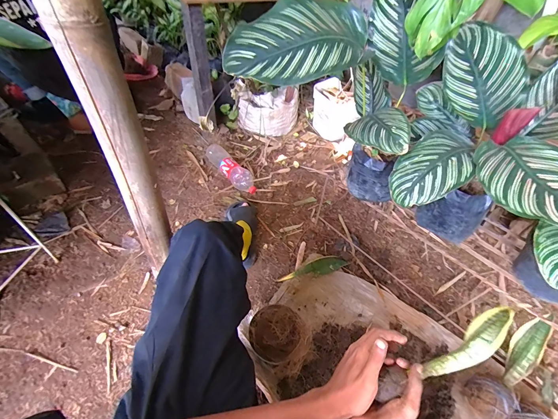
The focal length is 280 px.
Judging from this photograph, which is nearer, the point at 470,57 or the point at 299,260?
the point at 470,57

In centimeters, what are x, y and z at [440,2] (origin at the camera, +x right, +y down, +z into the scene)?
(24.2, -31.0, 41.7)

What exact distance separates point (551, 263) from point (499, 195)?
168mm

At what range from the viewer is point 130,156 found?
1.363ft

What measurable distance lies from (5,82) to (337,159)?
1649 mm

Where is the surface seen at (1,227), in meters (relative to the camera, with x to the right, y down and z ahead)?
(-0.958, 0.063, 0.961)

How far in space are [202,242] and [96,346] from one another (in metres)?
0.553

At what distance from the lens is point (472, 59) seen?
0.524 meters

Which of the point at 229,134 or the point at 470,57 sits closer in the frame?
the point at 470,57

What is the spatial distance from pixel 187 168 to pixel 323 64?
0.946 meters

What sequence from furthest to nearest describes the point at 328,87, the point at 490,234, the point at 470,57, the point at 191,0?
the point at 328,87
the point at 490,234
the point at 191,0
the point at 470,57

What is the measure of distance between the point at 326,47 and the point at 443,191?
0.336 metres

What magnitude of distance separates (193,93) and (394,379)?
54.06 inches

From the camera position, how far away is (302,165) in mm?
1335

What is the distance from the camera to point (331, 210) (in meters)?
1.157

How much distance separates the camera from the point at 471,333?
0.467 meters

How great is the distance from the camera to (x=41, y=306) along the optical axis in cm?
80.8

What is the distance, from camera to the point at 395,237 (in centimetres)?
107.6

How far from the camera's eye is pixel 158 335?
0.430 m

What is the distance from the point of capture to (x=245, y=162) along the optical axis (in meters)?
1.352

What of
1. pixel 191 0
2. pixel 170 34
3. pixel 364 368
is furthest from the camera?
pixel 170 34

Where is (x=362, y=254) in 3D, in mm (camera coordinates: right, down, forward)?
(302, 163, 1005)

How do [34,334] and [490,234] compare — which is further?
[490,234]
